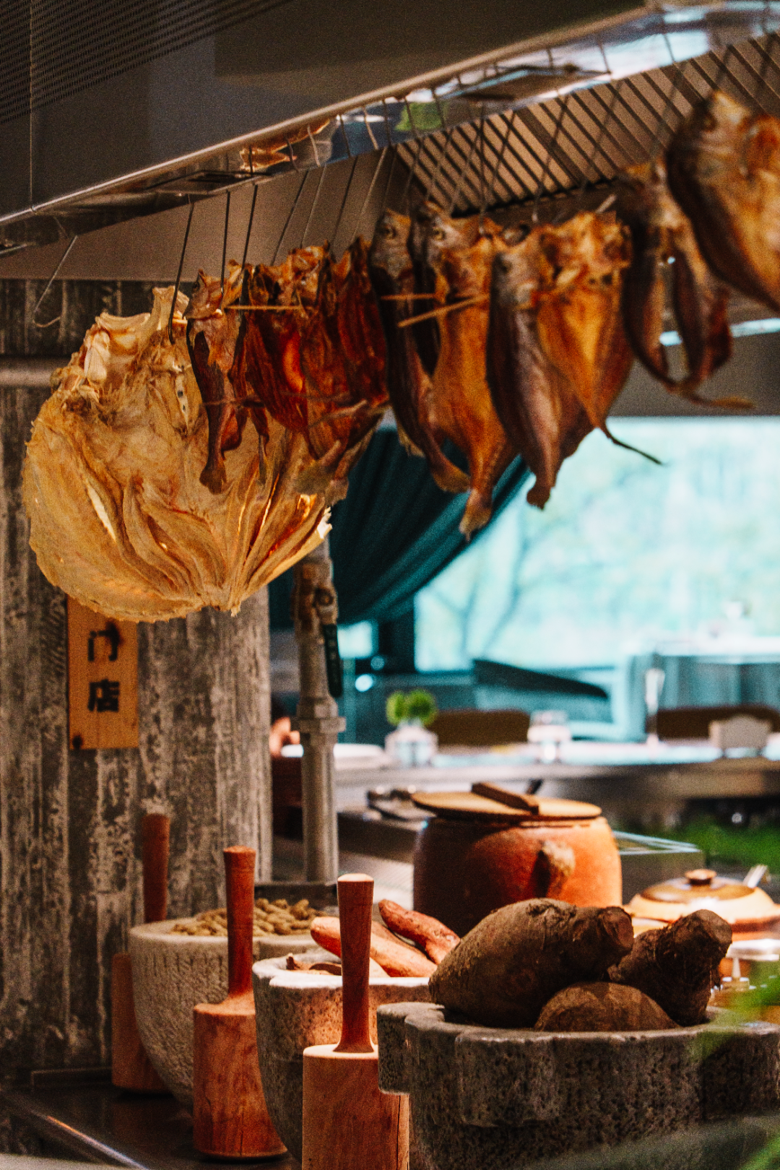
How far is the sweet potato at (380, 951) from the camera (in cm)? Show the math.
Edge pixels: (311, 921), (434, 969)
Real size: about 15.0 cm
Size in the image = sqrt((434 - 311)^2 + (969 - 921)^2) = 132 px
Focal length: about 3050 px
Depth = focal length * real size / size in the image = 3050 * 15.0 / 132 = 346.6 cm
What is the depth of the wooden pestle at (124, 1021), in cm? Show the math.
Edge pixels: (143, 816), (139, 1092)
Real size: about 36.2 cm
Size in the image = sqrt((143 - 139)^2 + (1092 - 816)^2) = 276 px
Depth = focal length * real size / size in the image = 3050 * 36.2 / 276 = 400.0 cm
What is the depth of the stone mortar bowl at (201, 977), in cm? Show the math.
Edge pixels: (189, 917), (189, 1107)
Real size: about 23.7 cm
Size in the image = 1107 - 917 = 190 px
Depth = focal length * real size / size in the image = 3050 * 23.7 / 190 = 380.4 cm
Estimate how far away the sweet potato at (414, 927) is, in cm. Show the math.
Edge pixels: (381, 900), (450, 951)
Real size: about 10.0 cm
Size in the image = sqrt((450 - 381)^2 + (951 - 900)^2) = 86 px
Depth = focal length * real size / size in the image = 3050 * 10.0 / 86 = 354.7 cm
